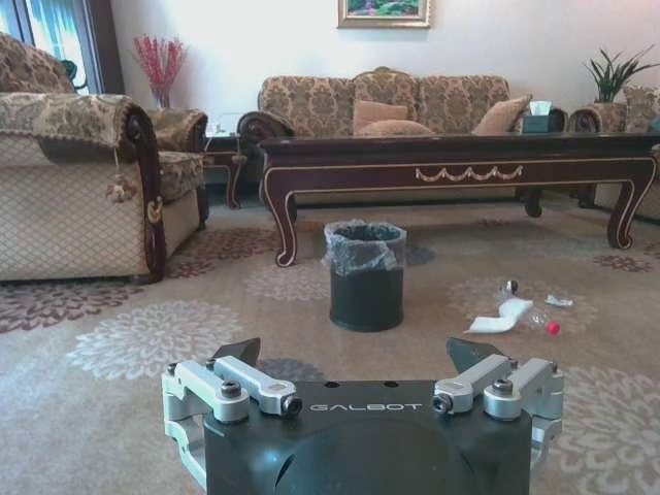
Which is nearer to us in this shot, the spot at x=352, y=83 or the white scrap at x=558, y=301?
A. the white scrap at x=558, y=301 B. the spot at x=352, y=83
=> A
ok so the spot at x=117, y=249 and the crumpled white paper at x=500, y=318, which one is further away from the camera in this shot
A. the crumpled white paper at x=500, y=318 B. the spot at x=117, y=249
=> B
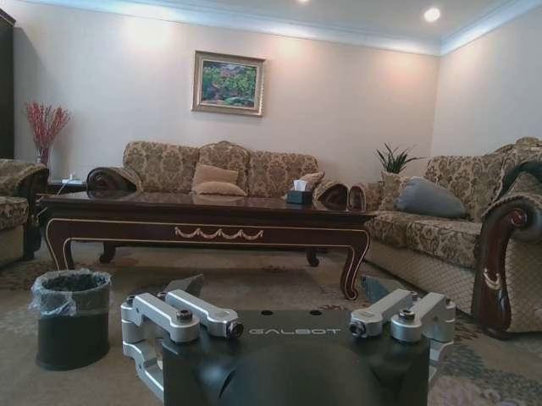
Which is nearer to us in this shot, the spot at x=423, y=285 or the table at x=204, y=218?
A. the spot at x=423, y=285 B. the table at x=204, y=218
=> B
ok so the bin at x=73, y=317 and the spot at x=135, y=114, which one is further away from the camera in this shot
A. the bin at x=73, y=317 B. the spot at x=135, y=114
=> B
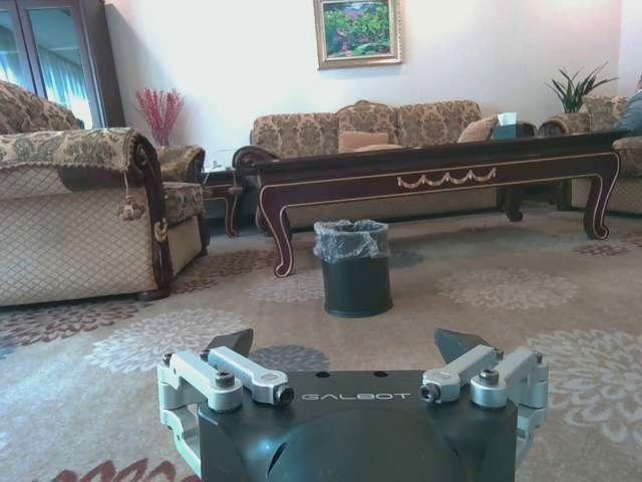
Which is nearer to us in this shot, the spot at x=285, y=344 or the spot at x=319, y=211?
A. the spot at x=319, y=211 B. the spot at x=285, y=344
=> B
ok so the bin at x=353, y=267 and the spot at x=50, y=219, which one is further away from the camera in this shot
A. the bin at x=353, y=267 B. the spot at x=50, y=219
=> B
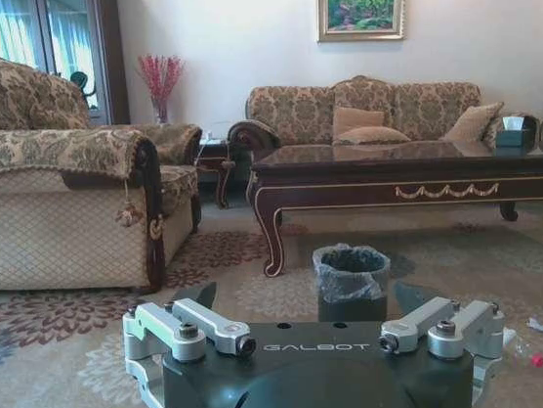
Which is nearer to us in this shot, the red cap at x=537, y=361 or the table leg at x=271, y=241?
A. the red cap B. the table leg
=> A
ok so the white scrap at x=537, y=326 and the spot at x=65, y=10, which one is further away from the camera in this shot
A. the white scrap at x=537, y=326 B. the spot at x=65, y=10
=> B
